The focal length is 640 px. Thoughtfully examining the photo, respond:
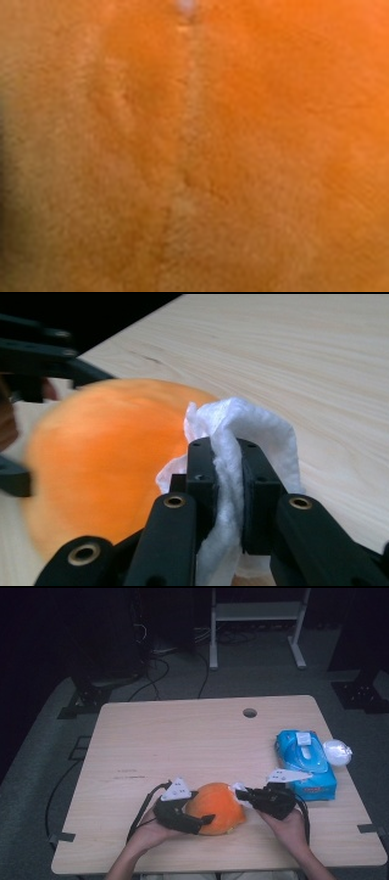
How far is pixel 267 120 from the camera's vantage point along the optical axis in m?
0.081

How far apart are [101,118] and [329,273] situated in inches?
1.36

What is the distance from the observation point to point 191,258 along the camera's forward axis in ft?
0.259

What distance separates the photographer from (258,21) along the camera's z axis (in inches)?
3.29

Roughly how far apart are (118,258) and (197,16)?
33 millimetres

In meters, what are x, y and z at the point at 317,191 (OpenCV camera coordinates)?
(0.015, 0.006, 0.081)

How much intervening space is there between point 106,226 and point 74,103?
0.016 meters

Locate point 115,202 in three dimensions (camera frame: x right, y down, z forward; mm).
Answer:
(-10, 7, 80)

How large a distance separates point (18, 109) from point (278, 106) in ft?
0.113

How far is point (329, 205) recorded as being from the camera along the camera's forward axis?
81mm

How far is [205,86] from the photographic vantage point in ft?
0.266

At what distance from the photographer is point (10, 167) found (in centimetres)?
8.4

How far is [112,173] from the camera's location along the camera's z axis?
0.080 metres

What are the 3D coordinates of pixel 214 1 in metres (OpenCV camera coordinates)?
(0.003, -0.019, 0.084)

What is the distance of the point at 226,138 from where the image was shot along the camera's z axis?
80 mm

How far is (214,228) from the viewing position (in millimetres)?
79

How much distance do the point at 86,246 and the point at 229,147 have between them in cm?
2.2
